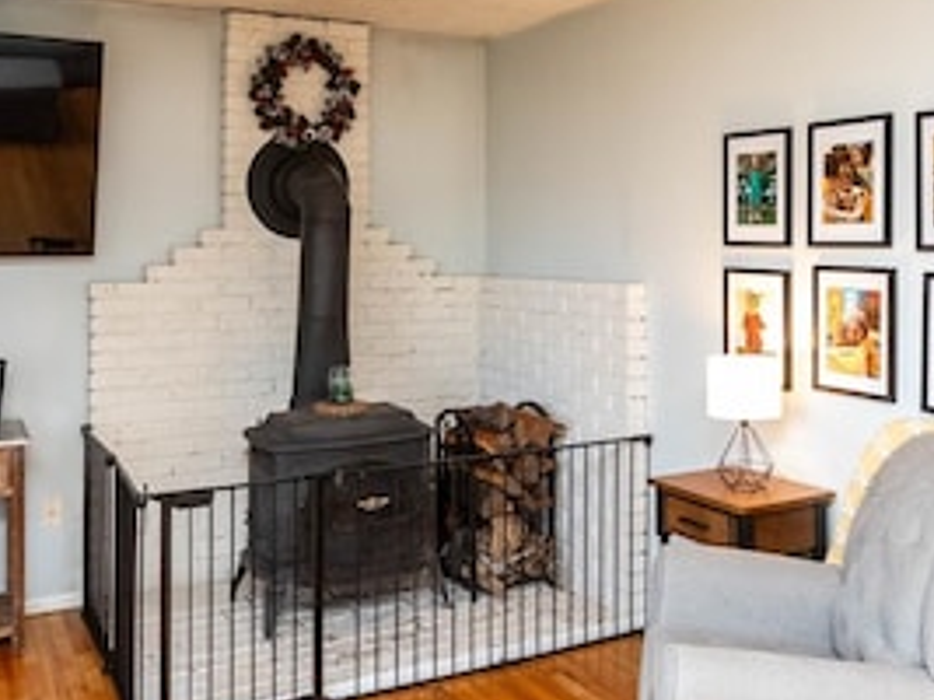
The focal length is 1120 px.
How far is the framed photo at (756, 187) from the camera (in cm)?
377.1
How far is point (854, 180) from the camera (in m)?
3.381
